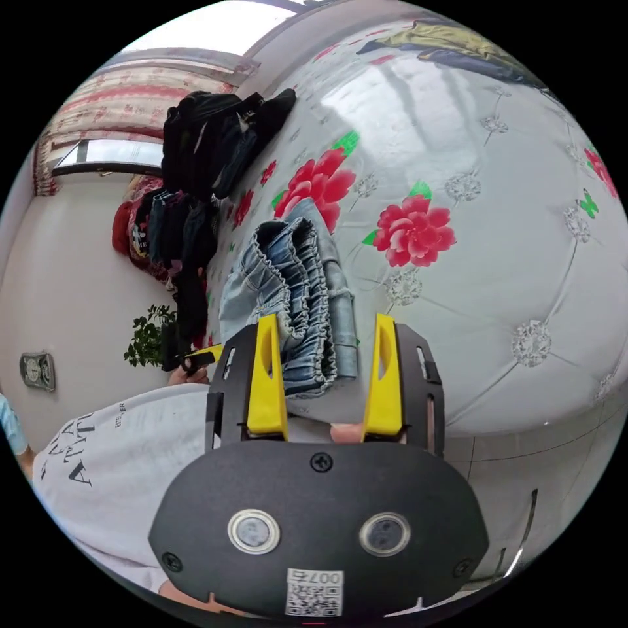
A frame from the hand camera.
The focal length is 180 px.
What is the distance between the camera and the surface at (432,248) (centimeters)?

14.4

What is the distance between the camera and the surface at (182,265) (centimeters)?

84.4

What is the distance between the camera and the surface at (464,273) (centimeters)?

12.3

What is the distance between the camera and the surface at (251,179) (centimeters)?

51.3

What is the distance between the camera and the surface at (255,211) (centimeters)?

44.1

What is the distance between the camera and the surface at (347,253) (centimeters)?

21.4

